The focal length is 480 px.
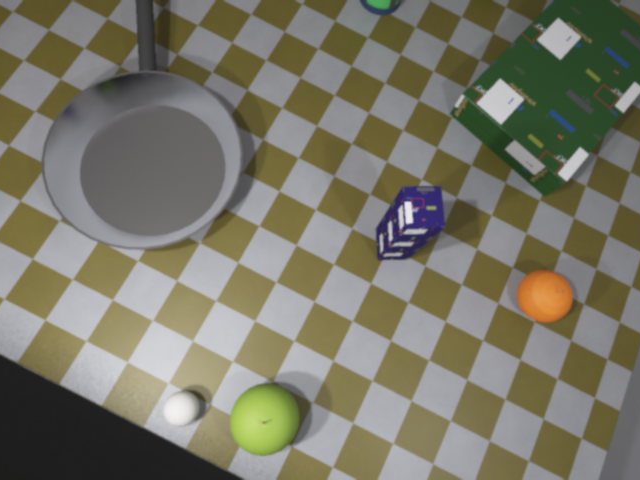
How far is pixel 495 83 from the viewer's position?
0.659 m

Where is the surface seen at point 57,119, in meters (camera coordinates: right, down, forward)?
(-0.326, -0.150, 0.625)

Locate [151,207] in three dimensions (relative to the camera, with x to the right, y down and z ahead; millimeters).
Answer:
(-219, -42, 647)

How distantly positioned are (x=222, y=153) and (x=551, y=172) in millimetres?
449

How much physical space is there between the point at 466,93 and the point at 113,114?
1.578 ft

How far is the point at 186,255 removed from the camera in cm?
63.9

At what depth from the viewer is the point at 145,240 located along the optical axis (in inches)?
24.36

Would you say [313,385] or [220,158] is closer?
[313,385]

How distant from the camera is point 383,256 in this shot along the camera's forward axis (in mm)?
624

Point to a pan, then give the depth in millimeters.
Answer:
(142,154), 664 millimeters

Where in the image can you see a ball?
[181, 408]

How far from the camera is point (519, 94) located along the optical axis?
657 mm

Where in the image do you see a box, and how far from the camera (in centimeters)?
[560,88], 66.3 centimeters

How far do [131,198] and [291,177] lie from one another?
210 millimetres

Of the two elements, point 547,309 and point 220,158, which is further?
point 220,158

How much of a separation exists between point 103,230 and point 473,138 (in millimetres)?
521

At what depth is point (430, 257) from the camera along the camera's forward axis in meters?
0.655

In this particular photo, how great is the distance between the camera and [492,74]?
0.662 metres

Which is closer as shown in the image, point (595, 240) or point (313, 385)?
point (313, 385)

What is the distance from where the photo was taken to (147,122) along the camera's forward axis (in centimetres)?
67.5
